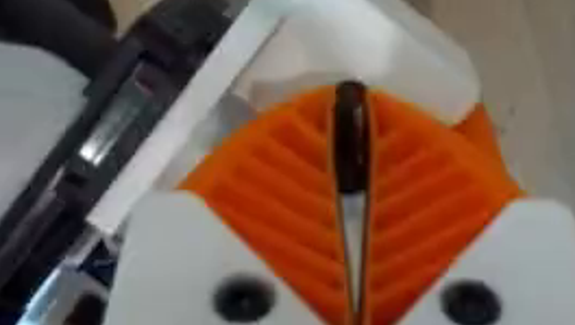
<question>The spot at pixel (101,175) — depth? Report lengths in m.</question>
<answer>That's 0.203m.</answer>
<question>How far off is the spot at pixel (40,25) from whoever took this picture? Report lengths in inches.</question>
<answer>About 8.5in from the camera.</answer>
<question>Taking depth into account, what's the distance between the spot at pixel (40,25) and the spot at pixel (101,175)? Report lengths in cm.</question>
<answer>About 4.6cm apart.</answer>
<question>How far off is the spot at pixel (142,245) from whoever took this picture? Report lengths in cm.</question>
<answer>Estimated at 15.2cm.</answer>
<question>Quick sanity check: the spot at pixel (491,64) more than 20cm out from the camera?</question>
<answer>yes</answer>
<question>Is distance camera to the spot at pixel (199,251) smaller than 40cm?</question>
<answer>yes</answer>
